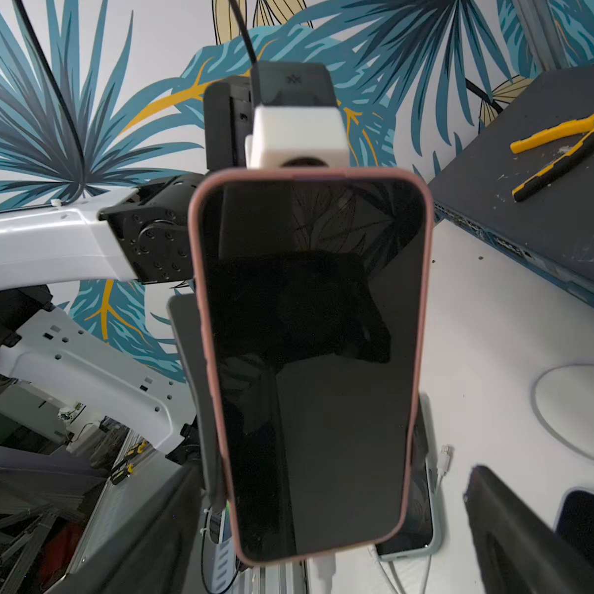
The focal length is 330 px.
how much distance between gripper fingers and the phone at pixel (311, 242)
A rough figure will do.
Straight-line range from the fingertips to the phone at pixel (311, 242): 0.07 m.
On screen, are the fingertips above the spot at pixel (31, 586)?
Yes.
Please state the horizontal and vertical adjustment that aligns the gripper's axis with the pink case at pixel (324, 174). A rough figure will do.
Lining the jaws up with the pink case at pixel (324, 174) requires a translation of 0.00 m left and 0.07 m up.
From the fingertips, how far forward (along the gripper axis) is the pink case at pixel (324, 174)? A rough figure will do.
Measured along the approach axis, the fingertips are short of the pink case at pixel (324, 174) by 0.04 m.
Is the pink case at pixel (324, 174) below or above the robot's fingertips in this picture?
The pink case at pixel (324, 174) appears above the robot's fingertips in the picture.
